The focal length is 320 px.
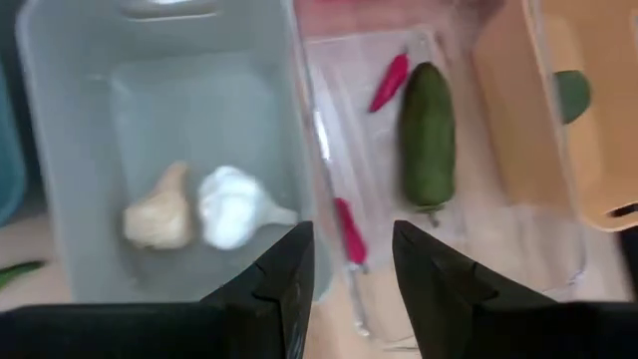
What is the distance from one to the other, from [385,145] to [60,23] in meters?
0.23

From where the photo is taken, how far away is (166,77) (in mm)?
247

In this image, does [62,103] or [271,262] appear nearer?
[271,262]

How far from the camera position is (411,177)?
26.2cm

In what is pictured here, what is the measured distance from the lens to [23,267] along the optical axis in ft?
0.73

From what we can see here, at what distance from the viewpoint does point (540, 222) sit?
0.31 m

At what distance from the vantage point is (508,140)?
278 millimetres

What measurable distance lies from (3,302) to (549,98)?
0.41 metres

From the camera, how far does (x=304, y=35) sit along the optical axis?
0.27 m

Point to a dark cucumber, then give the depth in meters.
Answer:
(428, 134), 0.256 meters

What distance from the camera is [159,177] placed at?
244 mm

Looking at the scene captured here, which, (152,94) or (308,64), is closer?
(152,94)

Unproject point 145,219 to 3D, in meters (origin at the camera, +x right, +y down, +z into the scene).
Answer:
(-0.114, 0.025, 0.207)

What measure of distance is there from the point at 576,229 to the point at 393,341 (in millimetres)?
217

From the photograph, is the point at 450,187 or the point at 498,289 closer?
the point at 498,289

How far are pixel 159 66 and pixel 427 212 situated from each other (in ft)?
0.81

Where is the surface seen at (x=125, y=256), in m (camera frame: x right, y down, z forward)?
(-0.136, 0.052, 0.221)

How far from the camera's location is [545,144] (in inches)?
9.37
